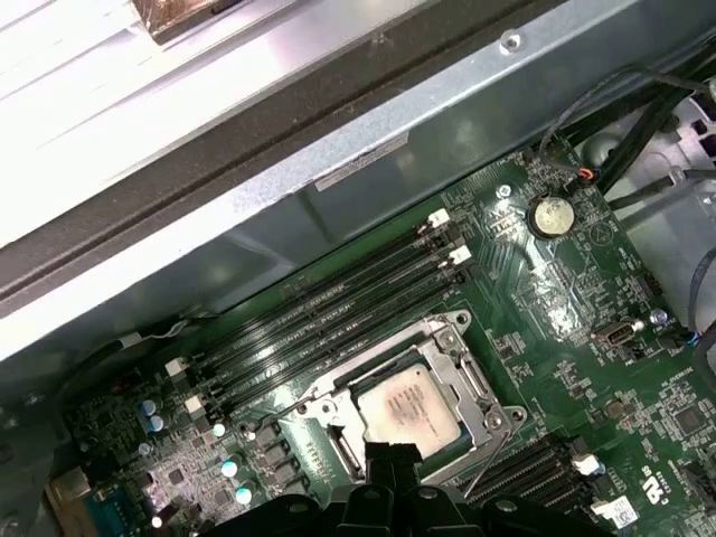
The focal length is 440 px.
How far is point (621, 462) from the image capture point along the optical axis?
0.723ft

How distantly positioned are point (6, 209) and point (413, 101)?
28.4 cm

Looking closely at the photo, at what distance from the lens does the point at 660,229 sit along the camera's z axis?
0.241 meters

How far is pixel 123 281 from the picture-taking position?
3.30 inches

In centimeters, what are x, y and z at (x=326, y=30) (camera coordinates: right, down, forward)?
(-1.9, -14.6, 26.3)

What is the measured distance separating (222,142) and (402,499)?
9.4 cm

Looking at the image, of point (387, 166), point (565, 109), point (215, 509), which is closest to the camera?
point (387, 166)

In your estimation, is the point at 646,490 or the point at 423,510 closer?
the point at 423,510

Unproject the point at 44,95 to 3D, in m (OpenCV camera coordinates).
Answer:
(-0.191, -0.109, 0.265)

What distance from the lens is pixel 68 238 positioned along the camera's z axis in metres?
0.083

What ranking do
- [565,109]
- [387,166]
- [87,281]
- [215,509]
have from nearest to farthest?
[87,281], [387,166], [565,109], [215,509]

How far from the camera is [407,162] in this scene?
15.1cm

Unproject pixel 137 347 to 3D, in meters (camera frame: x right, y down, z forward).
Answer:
(-0.106, 0.035, 0.211)

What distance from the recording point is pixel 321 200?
0.465 ft

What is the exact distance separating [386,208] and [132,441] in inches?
7.02

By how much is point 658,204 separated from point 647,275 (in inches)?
1.96

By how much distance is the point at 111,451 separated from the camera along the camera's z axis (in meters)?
0.229

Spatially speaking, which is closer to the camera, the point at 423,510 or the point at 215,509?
the point at 423,510

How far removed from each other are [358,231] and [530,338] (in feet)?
0.341

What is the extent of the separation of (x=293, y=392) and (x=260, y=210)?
0.162 m

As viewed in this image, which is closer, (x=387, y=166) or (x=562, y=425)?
(x=387, y=166)

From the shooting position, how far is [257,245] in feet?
0.509

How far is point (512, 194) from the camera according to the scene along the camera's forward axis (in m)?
0.231
